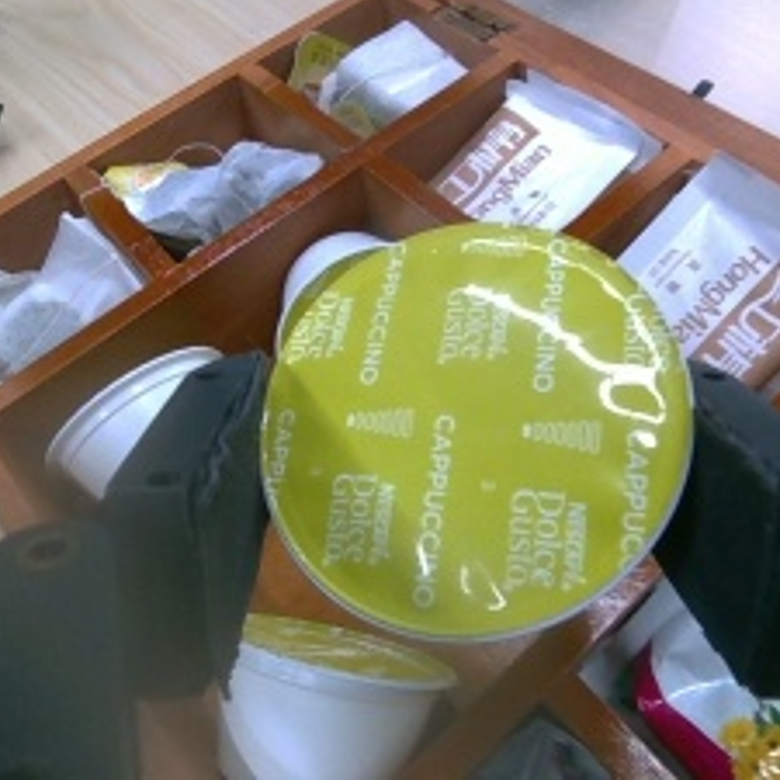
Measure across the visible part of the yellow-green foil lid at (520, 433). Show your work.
Real size ≈ 4.8 cm
Endpoints: (265, 433), (691, 433)
Size in pixels = 691 - 265 = 426 px
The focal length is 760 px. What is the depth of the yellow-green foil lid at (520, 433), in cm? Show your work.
Distance = focal length · real size / size in pixels = 760 · 4.8 / 426 = 8.6 cm
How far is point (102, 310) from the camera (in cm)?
20.6
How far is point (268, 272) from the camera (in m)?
0.21
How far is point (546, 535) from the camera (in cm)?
8.0
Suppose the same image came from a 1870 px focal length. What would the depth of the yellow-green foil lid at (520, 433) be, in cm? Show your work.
Distance = focal length · real size / size in pixels = 1870 · 4.8 / 426 = 21.1 cm
